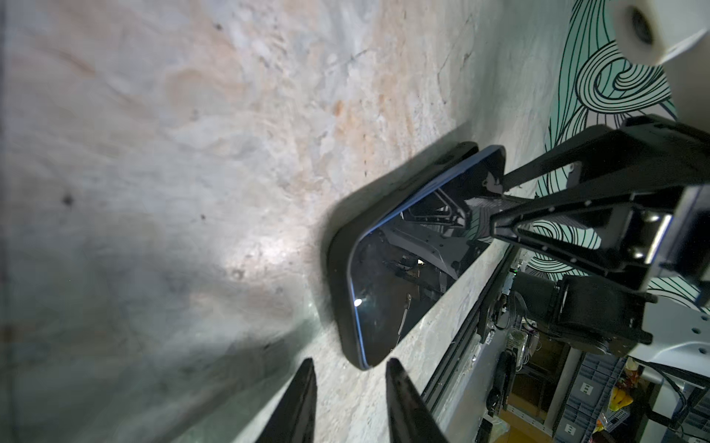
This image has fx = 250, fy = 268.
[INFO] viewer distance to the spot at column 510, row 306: 36.5 centimetres
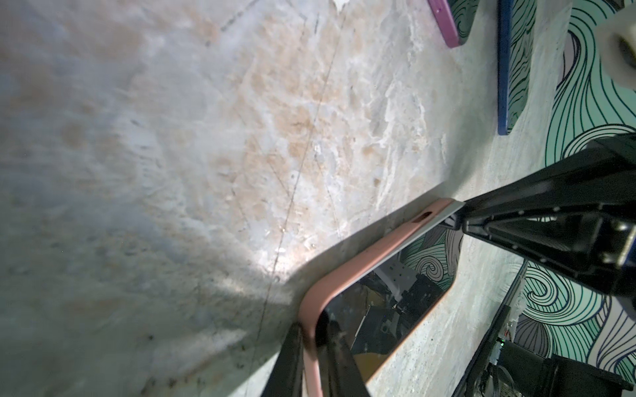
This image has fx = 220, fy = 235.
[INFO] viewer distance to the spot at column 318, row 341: 8.9 centimetres
